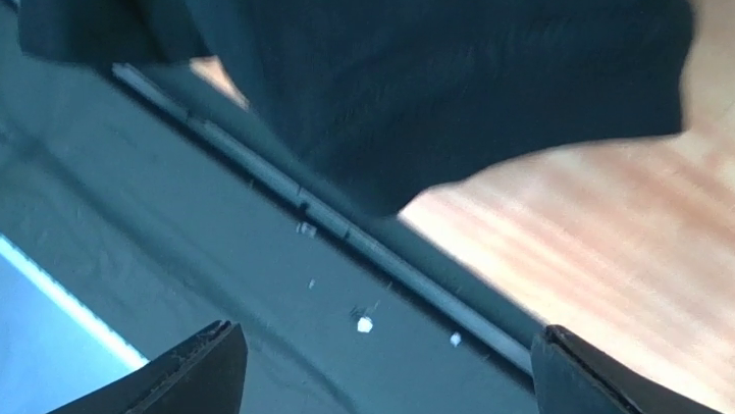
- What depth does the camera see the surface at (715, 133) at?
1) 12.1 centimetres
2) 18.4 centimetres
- 2)
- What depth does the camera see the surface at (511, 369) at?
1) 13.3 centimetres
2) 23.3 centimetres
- 2)
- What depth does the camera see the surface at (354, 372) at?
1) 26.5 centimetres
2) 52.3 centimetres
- 1)
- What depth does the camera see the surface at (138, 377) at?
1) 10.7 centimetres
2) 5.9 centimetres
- 1)
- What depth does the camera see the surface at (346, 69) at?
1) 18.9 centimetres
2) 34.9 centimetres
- 1)
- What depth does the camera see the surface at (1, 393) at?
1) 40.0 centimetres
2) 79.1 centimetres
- 1)
